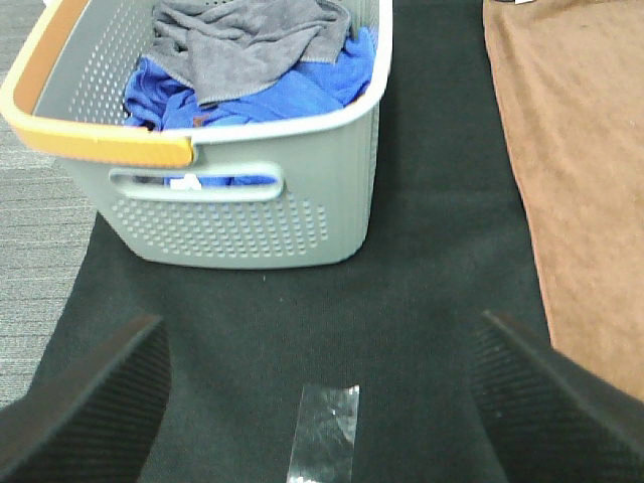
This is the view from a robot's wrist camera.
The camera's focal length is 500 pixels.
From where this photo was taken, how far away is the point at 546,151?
Roughly 0.513 m

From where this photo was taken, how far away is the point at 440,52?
Roughly 0.620 m

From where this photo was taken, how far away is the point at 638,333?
Roughly 0.395 m

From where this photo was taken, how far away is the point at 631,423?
Roughly 0.074 m

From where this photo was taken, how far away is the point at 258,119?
Roughly 0.488 m

